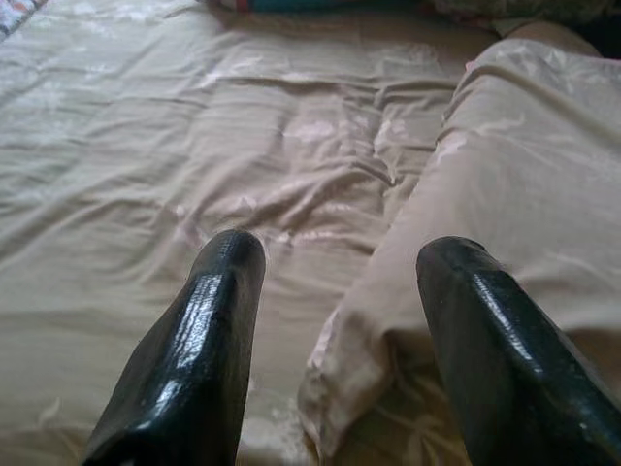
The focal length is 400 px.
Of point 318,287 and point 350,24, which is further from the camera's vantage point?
point 350,24

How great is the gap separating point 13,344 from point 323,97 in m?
0.54

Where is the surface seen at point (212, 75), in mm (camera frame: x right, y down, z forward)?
(-180, -276, 695)

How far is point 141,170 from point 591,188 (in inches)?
20.15

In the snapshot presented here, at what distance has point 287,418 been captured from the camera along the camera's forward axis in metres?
0.32

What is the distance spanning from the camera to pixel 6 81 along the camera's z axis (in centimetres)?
63.5

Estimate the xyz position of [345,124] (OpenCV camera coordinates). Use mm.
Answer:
(49, -169, 626)

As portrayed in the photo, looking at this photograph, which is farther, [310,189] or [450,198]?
[310,189]

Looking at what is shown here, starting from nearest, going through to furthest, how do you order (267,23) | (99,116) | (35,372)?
(35,372), (99,116), (267,23)

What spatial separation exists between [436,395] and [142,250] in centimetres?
32.7

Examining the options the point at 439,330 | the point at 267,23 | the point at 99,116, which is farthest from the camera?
the point at 267,23

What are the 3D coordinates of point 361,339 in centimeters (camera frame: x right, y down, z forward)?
(3.3, 7.8, 28.7)

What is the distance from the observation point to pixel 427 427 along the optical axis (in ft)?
1.01

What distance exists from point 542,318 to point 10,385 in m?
0.41

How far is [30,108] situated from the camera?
59.3 cm

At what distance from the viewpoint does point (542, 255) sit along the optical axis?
1.016 feet

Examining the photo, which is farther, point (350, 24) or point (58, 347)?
point (350, 24)

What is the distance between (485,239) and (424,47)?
61.7cm

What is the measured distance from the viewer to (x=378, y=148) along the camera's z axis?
59.7 cm

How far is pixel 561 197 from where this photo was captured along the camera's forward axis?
1.196 ft

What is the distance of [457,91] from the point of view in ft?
1.98

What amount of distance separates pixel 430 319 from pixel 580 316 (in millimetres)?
227

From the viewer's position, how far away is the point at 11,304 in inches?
14.79
